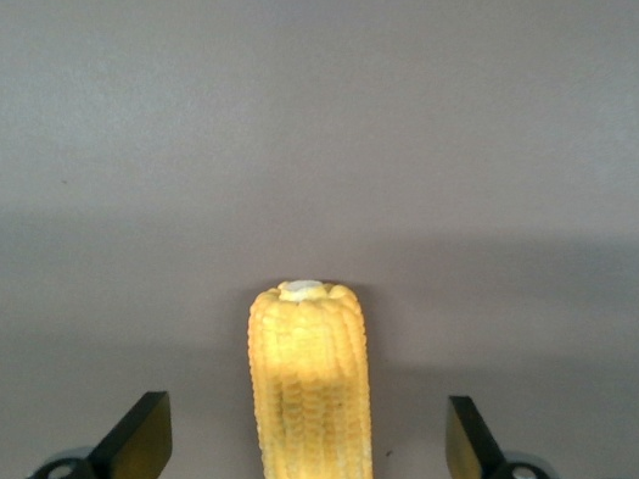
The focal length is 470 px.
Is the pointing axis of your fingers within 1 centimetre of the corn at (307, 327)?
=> no
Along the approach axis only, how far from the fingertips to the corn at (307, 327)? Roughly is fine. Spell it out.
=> three centimetres
